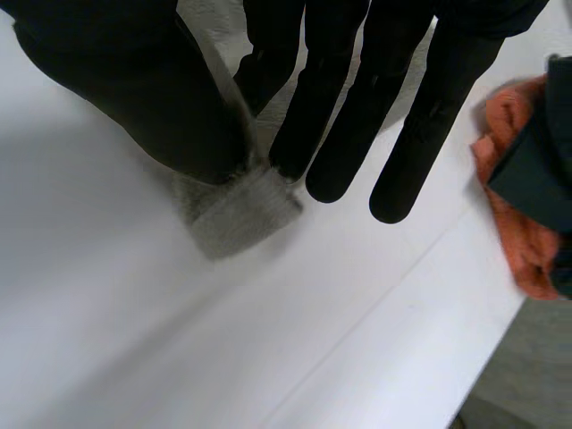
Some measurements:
Input: camera to pixel <391, 363> longer than camera to pixel <466, 280>?
a) No
b) Yes
Output: a) No
Input: Tell me which of pixel <193, 292> and pixel <18, 186> sits nearer to the lens.
a) pixel <193, 292>
b) pixel <18, 186>
Output: b) pixel <18, 186>
Input: Estimate depth: pixel <322, 281>.
a) 23 centimetres
b) 38 centimetres
Output: a) 23 centimetres
